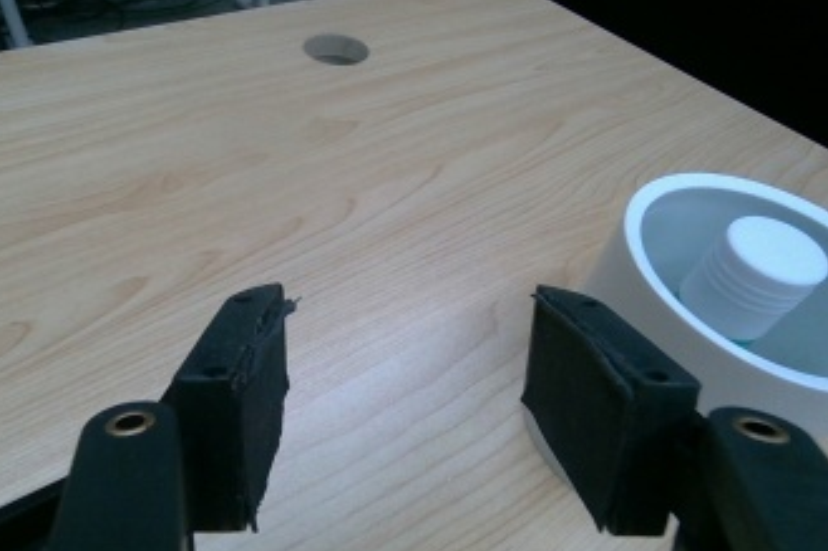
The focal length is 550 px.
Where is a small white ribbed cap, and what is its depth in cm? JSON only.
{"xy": [761, 270], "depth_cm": 13.9}
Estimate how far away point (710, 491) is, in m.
0.06
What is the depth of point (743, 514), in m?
0.06
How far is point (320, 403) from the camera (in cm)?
21.8
